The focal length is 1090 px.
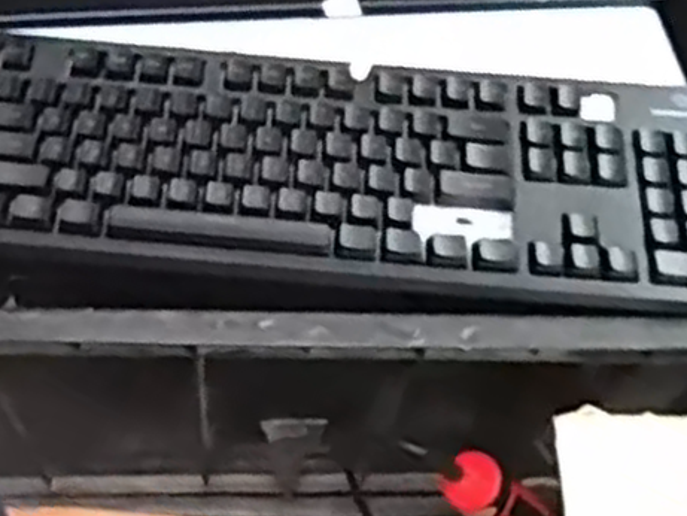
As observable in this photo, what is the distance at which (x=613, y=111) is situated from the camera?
0.62 metres

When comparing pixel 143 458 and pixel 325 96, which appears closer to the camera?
pixel 325 96

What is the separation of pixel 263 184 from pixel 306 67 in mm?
81

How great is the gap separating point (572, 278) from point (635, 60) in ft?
0.62

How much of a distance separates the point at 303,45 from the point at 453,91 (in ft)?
0.34

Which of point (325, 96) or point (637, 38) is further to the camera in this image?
point (637, 38)

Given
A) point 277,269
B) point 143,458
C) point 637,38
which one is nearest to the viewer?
point 277,269

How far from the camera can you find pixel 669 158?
601 mm

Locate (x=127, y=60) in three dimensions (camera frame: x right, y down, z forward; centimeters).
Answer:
(-12.0, -11.0, 60.0)

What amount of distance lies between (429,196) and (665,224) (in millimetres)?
124

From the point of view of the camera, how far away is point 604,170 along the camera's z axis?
595mm

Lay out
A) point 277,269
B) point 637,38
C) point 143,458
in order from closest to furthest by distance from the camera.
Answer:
point 277,269, point 637,38, point 143,458

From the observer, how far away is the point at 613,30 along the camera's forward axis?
27.41 inches

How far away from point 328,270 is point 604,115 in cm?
18.4

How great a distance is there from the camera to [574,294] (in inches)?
22.48

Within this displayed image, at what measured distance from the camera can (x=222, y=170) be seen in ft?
1.87

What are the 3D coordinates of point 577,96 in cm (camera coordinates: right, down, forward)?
(13.2, -9.1, 61.8)

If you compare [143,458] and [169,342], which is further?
[143,458]

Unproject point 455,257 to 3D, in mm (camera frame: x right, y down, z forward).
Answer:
(58, -1, 567)

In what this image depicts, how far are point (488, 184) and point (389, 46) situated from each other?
0.13 metres

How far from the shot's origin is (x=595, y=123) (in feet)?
2.01

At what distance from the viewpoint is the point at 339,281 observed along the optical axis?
56.5 cm

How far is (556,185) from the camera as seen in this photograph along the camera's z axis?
0.59 meters
